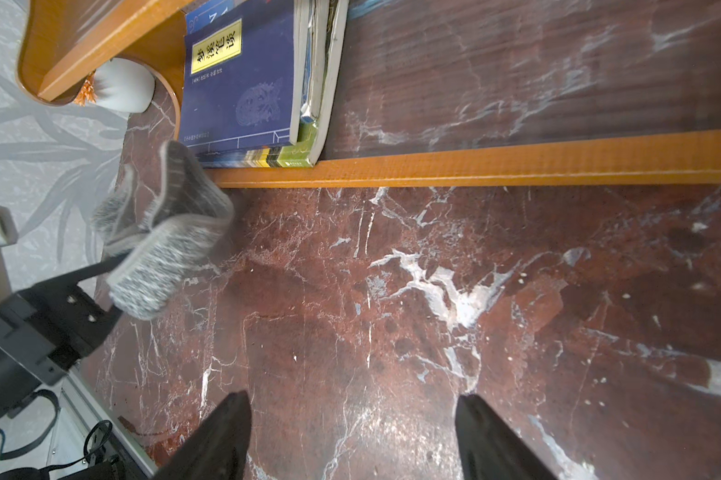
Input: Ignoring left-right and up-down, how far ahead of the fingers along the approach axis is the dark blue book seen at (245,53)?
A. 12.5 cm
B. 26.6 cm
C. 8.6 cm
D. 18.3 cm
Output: B
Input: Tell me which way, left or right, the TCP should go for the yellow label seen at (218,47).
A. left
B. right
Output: A
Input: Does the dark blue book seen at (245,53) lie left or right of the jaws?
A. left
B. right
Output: A
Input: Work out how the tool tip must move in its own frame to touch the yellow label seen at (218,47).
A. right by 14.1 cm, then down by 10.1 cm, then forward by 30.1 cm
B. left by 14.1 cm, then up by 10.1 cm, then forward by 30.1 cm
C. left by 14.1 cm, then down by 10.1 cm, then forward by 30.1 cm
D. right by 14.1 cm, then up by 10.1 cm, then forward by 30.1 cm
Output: B
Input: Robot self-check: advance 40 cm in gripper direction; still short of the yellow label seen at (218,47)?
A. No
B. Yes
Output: A
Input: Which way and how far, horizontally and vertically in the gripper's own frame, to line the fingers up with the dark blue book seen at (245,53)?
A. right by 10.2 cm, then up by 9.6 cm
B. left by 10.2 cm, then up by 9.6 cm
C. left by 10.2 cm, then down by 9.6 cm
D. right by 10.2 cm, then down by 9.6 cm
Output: B
